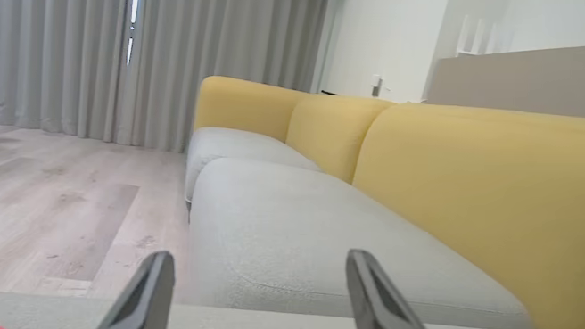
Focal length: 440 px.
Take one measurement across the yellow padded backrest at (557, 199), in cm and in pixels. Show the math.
True span ≈ 40.6 cm
Opposite edges: (534, 321), (574, 117)
Apparent span = √((574 - 534)² + (321 - 117)²) = 208 px
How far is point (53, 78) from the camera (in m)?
3.35
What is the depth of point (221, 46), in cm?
347.2
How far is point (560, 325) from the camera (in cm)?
75.0
